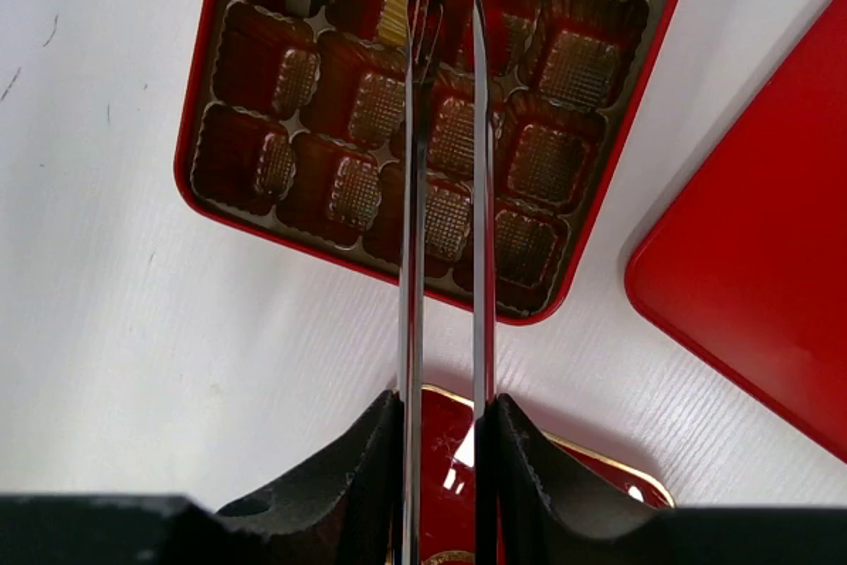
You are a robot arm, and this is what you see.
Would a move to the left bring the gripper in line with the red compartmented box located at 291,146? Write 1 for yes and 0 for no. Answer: 1
